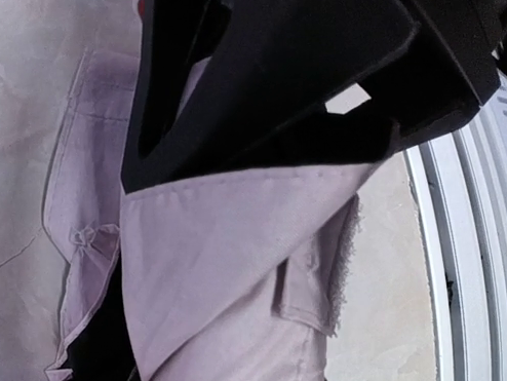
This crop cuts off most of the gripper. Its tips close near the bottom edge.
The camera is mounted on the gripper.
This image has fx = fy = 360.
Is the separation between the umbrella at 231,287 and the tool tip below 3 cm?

No.

